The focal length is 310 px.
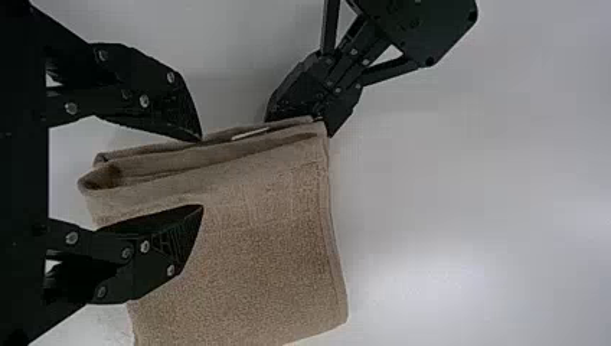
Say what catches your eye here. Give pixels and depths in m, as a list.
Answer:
- pale tag (250, 134): 0.237 m

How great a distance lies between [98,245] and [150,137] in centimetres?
15.3

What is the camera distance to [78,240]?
0.111 metres

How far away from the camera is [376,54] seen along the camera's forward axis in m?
0.218

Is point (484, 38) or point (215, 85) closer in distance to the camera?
point (215, 85)

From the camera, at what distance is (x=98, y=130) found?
0.784ft

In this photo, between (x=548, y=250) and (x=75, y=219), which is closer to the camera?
(x=75, y=219)

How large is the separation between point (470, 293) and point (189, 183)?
336 millimetres

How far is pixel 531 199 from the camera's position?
1.191 feet

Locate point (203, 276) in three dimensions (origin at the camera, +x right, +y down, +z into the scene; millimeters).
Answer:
(-85, 83, 249)

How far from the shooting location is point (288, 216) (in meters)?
0.254

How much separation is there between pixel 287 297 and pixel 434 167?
0.631 feet

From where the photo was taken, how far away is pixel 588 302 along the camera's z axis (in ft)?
1.385

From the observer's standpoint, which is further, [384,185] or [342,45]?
[384,185]

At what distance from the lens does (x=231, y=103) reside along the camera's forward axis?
260mm

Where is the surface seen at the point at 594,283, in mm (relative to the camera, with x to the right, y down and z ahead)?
(383, 150, 419)

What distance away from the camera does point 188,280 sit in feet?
0.808

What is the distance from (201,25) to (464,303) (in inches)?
15.70
